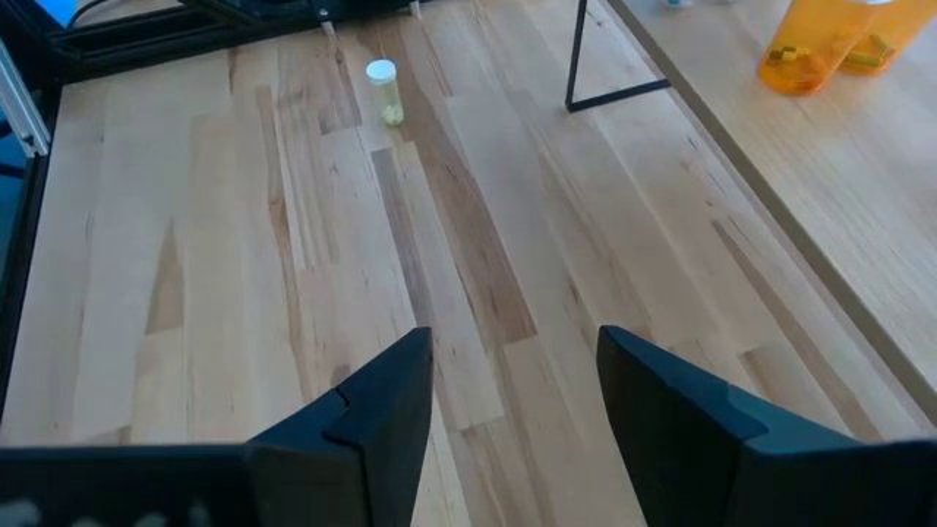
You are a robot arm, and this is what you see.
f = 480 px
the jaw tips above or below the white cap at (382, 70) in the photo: Below.
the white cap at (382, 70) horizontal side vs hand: Left.
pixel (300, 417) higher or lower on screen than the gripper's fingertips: Lower.
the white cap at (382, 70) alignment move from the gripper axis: Left by 0.099 meters, up by 0.072 meters.
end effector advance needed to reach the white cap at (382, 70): 0.375 meters.
